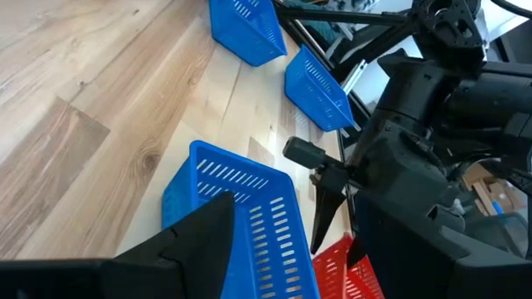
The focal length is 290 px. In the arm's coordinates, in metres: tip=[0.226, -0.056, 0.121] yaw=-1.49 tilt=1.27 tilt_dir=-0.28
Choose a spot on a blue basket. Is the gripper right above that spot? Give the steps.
Blue basket: pixel (245, 27)
Going straight down, the gripper lands at: (119, 287)
Gap right in the picture: about 0.027 m
Gap up in the picture: about 0.345 m
Picture right, in the arm's axes = (cos(yaw), sin(yaw)) = (cos(-1.49), sin(-1.49)) = (0.081, -0.997)
Picture up, in the arm's axes = (-sin(yaw), cos(yaw)) = (0.997, 0.081)
Move = gap right * picture right + gap up * picture up = 0.027 * (0.081, -0.997) + 0.345 * (0.997, 0.081) = (0.346, 0.001) m
Target = tip + move = (0.226, -0.056) + (0.346, 0.001) = (0.572, -0.055) m
Distance to move = sqrt(0.346^2 + 0.001^2) = 0.346 m
Lined up (within 0.02 m)? 0.346 >= 0.02, so no
